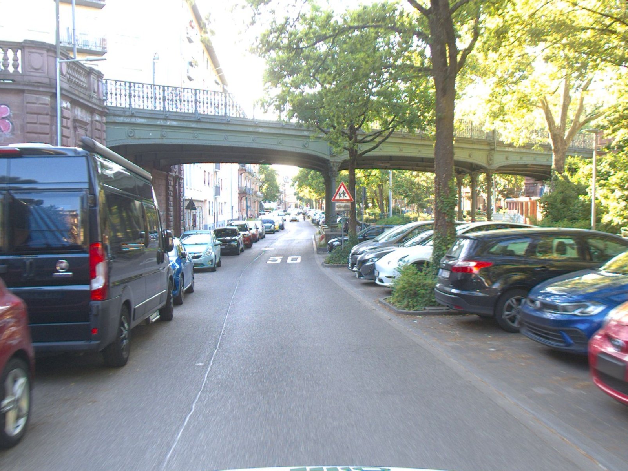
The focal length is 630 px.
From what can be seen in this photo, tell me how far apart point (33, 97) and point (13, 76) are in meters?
0.90

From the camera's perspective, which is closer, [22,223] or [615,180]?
[22,223]

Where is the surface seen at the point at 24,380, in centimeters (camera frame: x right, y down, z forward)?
(-222, 106, 484)

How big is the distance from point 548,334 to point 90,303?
17.2 ft

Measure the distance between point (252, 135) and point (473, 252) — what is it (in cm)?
2328

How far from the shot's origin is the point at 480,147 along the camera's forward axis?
42.4 metres

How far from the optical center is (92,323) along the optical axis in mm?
6742

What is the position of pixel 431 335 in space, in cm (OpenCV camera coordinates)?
(169, 138, 917)

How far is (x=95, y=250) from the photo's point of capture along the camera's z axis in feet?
22.2

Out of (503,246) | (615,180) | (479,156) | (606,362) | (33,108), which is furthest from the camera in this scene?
(479,156)

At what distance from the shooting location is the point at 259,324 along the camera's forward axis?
1060cm

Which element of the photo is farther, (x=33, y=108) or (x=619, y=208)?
(x=619, y=208)

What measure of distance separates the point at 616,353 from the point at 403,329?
189 inches

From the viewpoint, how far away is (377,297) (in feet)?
45.3

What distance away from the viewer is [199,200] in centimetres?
5471

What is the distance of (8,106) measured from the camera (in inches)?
850

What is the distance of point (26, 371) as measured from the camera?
16.2ft

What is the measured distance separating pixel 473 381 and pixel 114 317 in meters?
3.88

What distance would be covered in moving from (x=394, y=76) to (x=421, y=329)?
445 cm

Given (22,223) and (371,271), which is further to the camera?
(371,271)

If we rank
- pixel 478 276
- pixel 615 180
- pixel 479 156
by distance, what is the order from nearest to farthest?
pixel 478 276, pixel 615 180, pixel 479 156

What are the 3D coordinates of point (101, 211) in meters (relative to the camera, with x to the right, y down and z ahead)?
(-2.27, -0.24, 6.73)

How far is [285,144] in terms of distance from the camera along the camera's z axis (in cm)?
3301
